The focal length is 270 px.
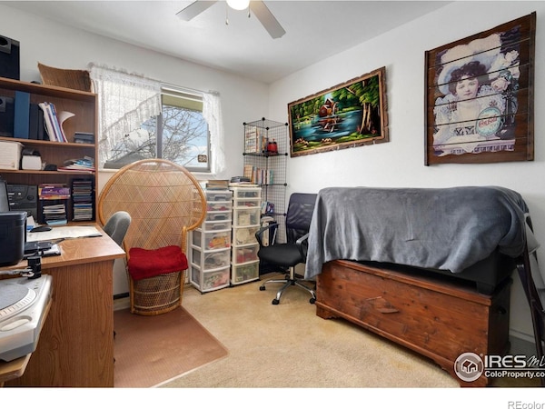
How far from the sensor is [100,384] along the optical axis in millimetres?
1261

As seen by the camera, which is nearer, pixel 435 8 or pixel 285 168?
pixel 435 8

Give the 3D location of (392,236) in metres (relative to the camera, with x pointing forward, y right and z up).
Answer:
(1.75, 0.78, -0.21)

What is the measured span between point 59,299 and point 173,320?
3.95 ft

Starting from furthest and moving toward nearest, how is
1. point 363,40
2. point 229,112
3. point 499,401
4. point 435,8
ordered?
1. point 229,112
2. point 363,40
3. point 435,8
4. point 499,401

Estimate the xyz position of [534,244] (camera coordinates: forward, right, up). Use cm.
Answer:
(138, 135, -21)

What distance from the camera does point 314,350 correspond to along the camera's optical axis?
178cm

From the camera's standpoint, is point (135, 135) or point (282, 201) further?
point (282, 201)

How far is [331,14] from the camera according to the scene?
215cm

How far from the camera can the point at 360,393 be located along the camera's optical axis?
3.93 ft

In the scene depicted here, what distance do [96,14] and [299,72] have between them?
201cm

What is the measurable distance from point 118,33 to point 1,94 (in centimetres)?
103

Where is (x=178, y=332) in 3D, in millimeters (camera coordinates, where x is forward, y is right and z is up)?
(2023, -701, -951)

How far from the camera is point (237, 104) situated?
335cm

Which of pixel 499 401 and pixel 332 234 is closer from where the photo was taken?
pixel 499 401

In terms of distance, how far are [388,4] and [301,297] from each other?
257 cm

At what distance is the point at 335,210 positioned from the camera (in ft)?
6.77

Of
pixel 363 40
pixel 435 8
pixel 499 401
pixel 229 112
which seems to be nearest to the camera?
pixel 499 401

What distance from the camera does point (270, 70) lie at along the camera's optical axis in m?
3.21

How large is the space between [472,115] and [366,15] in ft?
3.75

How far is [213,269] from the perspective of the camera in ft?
9.13

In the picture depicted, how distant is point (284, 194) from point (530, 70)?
240cm

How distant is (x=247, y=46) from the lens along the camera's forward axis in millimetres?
2651
